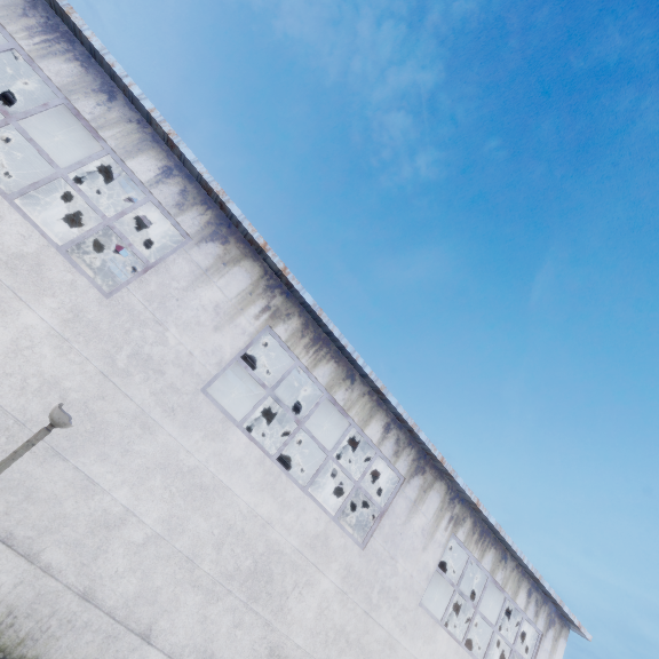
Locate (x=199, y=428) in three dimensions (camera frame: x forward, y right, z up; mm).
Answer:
(7373, -2616, -2000)

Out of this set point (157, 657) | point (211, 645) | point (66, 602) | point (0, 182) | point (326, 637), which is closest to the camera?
point (66, 602)

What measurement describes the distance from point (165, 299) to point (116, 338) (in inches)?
45.7

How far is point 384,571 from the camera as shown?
904 cm

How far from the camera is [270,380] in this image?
1689 cm

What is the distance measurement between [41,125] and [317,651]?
58.0 ft

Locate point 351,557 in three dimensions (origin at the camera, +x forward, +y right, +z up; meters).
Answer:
(8.63, 0.53, -5.47)

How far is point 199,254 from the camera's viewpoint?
26.0ft

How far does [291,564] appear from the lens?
7.87 metres

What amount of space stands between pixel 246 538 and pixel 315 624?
263 cm

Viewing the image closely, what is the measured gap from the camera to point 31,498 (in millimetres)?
5918

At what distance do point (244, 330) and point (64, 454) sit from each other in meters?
3.86

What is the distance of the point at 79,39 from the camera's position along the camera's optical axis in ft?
24.1

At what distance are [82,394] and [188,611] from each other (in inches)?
176

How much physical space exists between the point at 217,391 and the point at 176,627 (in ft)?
56.2

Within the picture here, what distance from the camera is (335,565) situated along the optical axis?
839 cm

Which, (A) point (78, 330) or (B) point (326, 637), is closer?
(A) point (78, 330)

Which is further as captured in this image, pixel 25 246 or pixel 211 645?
pixel 211 645

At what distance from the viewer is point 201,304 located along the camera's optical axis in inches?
307

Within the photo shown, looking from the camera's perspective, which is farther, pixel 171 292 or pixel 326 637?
pixel 326 637

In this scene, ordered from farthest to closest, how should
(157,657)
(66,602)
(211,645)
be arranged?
(211,645) → (157,657) → (66,602)

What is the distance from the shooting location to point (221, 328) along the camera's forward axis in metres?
7.91

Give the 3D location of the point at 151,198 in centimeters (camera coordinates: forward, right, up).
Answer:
(767, -367, 269)
